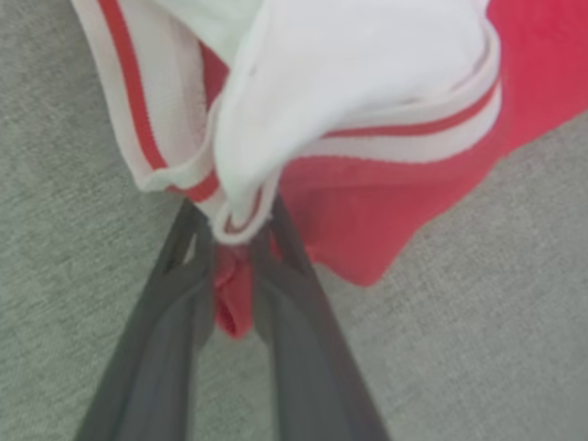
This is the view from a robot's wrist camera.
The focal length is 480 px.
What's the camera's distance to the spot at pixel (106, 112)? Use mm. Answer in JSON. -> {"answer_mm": 106}
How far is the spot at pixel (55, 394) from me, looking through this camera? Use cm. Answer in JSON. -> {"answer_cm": 11.5}
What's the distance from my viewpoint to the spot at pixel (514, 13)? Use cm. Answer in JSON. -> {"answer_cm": 12.7}
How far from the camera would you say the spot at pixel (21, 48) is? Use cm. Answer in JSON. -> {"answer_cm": 9.9}
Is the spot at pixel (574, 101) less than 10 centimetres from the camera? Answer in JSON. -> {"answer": false}
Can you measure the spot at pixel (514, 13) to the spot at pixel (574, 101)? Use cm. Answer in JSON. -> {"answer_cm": 3.5}
